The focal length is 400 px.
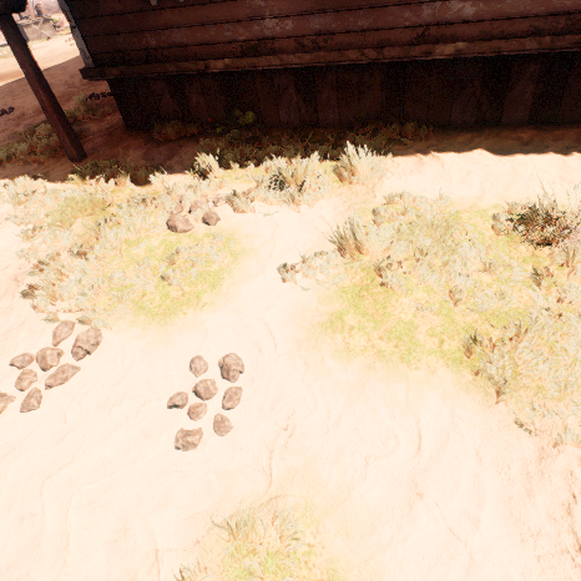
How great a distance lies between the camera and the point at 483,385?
2236mm

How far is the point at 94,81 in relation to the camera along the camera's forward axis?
33.2 feet

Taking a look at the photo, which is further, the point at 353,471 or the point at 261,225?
the point at 261,225

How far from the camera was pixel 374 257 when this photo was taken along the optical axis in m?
3.11

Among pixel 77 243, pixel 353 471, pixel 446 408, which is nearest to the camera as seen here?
pixel 353 471

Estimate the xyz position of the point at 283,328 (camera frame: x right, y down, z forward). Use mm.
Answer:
(-43, 265, 2828)

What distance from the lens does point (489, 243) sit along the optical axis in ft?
9.94

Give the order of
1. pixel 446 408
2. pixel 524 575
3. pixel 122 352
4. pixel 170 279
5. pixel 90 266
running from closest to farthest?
pixel 524 575 < pixel 446 408 < pixel 122 352 < pixel 170 279 < pixel 90 266

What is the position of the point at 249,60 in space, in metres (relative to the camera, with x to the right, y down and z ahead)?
(-0.50, -2.90, 4.97)

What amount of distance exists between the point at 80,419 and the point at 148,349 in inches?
23.1

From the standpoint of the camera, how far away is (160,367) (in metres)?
2.74

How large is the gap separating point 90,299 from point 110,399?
3.32 feet

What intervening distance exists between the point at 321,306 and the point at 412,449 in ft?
3.86

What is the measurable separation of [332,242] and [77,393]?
83.4 inches

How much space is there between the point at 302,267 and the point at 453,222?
4.58 ft

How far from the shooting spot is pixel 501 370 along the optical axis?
226cm

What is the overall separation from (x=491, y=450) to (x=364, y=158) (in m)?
2.95

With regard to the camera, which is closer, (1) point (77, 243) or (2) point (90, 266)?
(2) point (90, 266)

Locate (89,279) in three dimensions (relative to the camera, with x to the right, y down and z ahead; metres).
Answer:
(-1.64, -0.09, 3.32)

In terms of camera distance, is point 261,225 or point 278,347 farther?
point 261,225

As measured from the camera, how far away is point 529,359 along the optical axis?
224cm

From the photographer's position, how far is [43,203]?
15.7ft

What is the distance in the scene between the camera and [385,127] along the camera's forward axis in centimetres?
489
